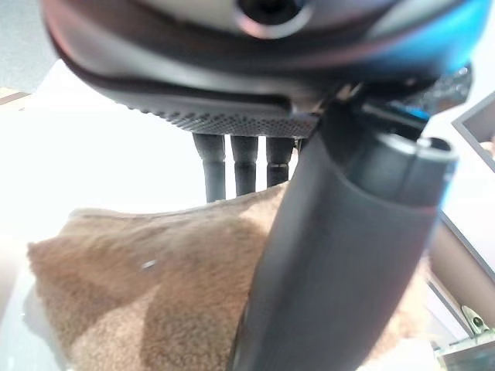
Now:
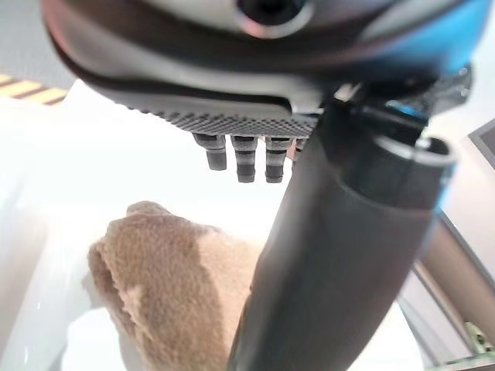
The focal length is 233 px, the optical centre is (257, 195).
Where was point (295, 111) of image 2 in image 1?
on the gripper
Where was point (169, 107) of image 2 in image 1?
on the gripper
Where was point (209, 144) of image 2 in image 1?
on the gripper
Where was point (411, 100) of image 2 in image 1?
on the gripper
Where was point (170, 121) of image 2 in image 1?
on the gripper
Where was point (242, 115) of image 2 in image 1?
on the gripper
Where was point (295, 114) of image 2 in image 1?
on the gripper
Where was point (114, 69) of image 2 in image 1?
on the gripper
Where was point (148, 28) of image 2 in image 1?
on the gripper
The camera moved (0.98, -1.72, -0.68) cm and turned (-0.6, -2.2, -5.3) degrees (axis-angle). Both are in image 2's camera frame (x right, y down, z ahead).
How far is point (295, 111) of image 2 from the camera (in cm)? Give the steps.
In image 1: it moves with the camera, so can't triangulate
Estimated depth ≈ 6.4 cm
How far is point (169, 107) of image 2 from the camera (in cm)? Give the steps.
In image 1: it moves with the camera, so can't triangulate
Estimated depth ≈ 6.4 cm
